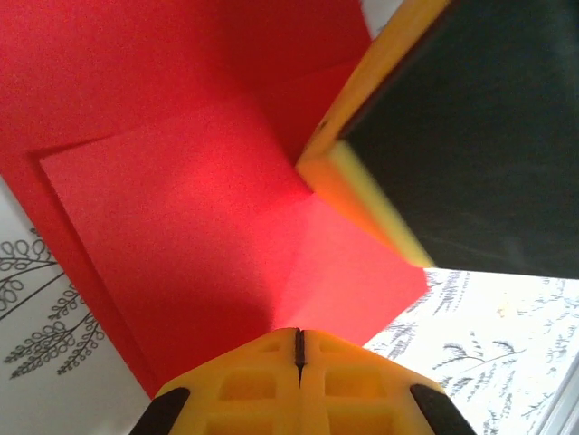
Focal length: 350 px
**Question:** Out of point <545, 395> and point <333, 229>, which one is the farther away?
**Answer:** point <545, 395>

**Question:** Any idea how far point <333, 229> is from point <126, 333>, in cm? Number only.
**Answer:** 6.2

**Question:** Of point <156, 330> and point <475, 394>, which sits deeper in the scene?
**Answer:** point <475, 394>

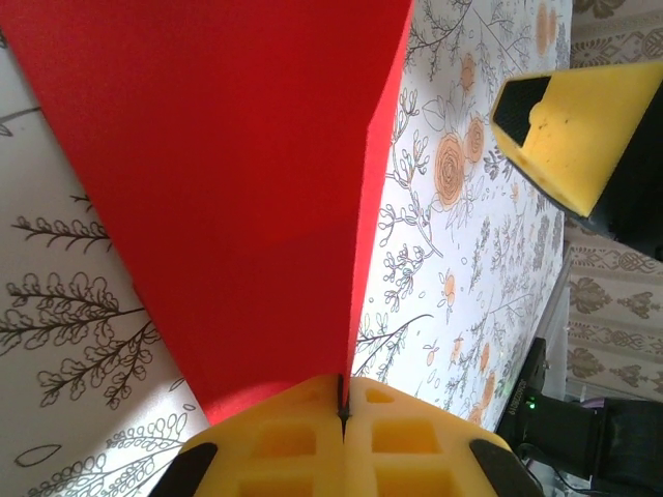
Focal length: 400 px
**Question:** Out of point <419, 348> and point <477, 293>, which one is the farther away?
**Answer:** point <477, 293>

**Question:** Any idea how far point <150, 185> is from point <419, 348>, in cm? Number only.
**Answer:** 16.4

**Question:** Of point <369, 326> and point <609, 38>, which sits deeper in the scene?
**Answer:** point <609, 38>

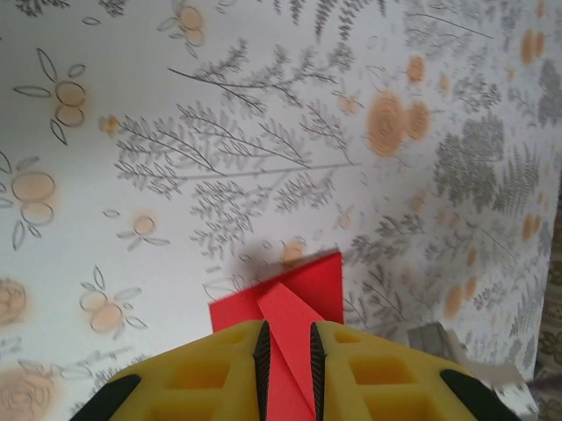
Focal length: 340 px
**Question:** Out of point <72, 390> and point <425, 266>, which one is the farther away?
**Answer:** point <425, 266>

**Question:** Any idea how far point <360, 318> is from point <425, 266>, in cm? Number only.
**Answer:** 9.4

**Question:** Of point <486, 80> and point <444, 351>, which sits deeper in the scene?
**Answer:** point <486, 80>

